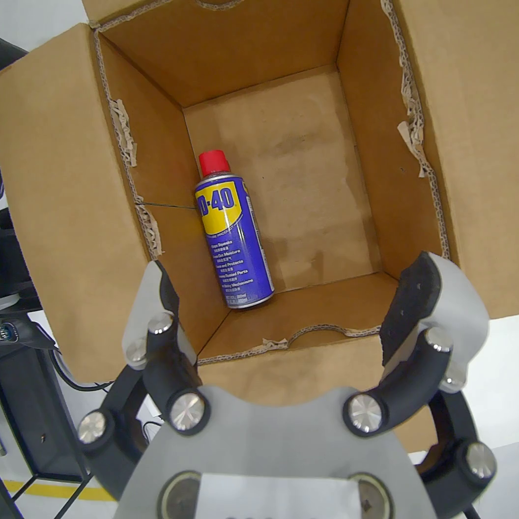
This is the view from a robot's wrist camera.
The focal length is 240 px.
Could you tell me whether the spray can at (234, 240) would fit into a gap 30 mm wide? (yes/no) No
If you measured the spray can at (234, 240) with a tape, what would you get along its longest side (mm)? 193 mm
